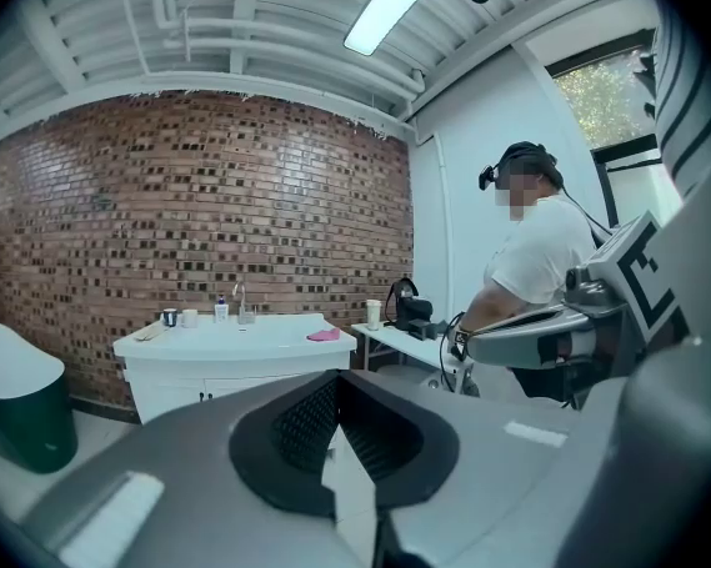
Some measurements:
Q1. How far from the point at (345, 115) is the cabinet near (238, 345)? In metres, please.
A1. 1.90 m

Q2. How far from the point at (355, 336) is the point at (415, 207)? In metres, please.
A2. 1.27 m

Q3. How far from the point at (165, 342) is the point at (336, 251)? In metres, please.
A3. 1.13 m

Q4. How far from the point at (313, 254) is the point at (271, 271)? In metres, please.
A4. 0.30 m

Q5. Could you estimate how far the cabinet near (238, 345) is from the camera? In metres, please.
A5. 0.65 m

